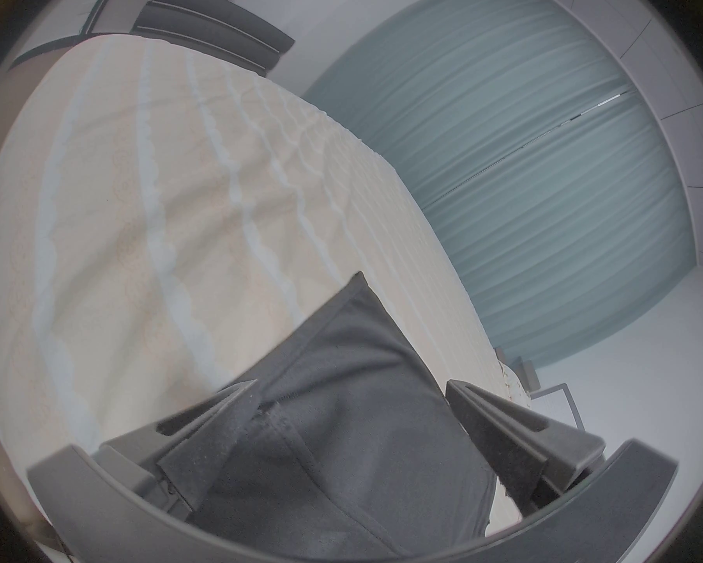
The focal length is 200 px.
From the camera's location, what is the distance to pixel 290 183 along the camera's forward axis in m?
0.228

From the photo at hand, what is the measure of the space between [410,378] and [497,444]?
0.204m

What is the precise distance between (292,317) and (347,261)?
12.0 cm

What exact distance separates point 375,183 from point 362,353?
1.746 feet

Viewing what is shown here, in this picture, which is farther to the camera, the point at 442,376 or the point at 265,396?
the point at 442,376

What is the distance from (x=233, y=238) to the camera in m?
0.142

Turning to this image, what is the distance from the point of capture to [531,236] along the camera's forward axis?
114.3cm

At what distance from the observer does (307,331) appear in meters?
0.152

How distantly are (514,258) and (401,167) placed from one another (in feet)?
3.574

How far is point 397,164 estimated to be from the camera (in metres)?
1.431

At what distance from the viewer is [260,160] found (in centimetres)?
20.2

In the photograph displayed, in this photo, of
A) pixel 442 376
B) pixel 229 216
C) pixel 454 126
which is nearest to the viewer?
pixel 229 216

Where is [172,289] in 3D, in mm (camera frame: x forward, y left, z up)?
(94, 104, -4)

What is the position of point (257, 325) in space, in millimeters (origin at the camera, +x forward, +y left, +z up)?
(128, 64, -29)

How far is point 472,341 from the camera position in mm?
680

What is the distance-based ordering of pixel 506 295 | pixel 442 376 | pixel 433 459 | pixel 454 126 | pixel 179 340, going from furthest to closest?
1. pixel 506 295
2. pixel 454 126
3. pixel 442 376
4. pixel 433 459
5. pixel 179 340

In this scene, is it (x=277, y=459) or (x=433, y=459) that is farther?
(x=433, y=459)

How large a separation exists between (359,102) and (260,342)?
6.626 feet

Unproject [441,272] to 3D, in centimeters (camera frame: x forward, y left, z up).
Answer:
(71.8, -33.4, 3.4)

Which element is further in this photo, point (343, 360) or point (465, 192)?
point (465, 192)

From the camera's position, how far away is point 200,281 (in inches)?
4.34

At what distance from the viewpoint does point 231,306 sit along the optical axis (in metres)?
0.120

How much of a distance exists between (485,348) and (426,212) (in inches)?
40.79
